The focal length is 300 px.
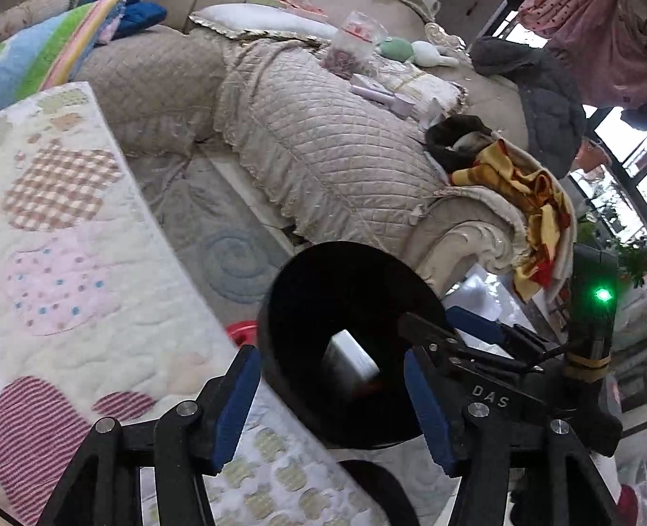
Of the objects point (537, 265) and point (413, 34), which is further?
point (413, 34)

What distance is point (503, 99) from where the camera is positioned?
2.941 ft

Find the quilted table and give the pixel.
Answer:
(48, 236)

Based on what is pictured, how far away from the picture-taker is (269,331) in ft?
0.688

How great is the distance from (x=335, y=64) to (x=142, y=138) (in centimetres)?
72.6

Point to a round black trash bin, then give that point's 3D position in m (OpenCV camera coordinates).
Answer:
[298, 275], at (-0.023, 0.011, 0.273)

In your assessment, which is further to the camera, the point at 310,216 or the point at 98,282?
the point at 310,216

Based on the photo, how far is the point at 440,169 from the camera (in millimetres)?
720

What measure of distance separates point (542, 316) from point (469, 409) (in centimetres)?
188.0

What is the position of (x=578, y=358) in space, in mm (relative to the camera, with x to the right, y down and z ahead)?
(134, 48, 106)

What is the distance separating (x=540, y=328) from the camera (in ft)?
4.320

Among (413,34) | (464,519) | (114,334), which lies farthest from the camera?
(413,34)

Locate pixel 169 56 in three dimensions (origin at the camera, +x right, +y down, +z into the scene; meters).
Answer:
(-0.494, -0.668, 0.681)

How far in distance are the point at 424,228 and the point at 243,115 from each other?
0.712 meters

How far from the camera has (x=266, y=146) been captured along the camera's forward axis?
0.863 m

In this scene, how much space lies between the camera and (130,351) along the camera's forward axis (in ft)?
0.478

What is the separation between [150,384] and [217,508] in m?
0.081

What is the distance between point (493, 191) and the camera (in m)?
0.523

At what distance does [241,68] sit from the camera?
853 mm
